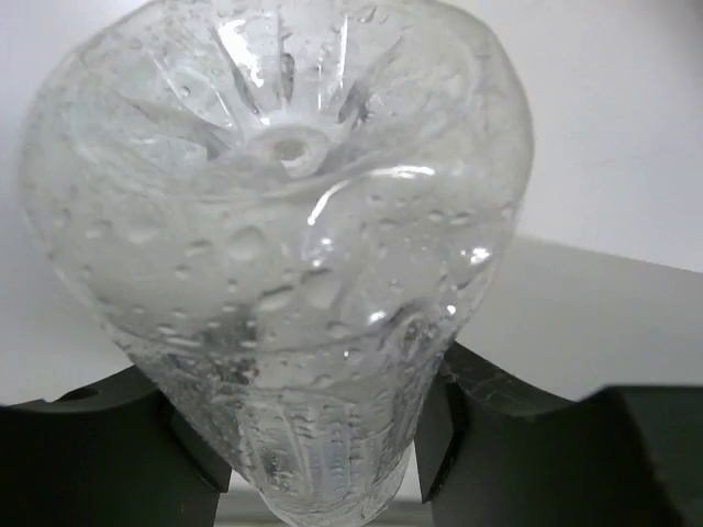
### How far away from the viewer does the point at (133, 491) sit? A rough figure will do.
0.07 metres

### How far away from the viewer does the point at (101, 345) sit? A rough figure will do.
0.32 metres

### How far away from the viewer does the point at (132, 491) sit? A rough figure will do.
0.07 metres

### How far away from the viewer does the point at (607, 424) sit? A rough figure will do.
0.04 metres

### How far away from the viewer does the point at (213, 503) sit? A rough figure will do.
0.11 metres

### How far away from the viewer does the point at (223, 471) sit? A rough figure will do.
0.12 metres

